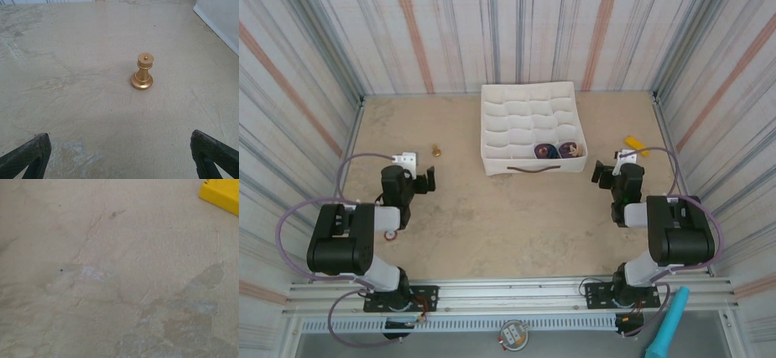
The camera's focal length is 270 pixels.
### Along the viewing direction, how far away is the spot at (106,200)?
A: 13.2 cm
B: 38.0 cm
C: 22.4 cm
D: 64.4 cm
C

### What's the camera's distance to the spot at (228,207)?
A: 12.4 cm
B: 34.1 cm
C: 20.6 cm
C

### Is the spot at (66,184) more than 40 cm from where the picture was taken?
A: Yes
B: No
B

### How far does the spot at (40,331) lie from the point of view of this shot?
A: 16.5 cm
B: 5.7 cm
C: 9.7 cm
A

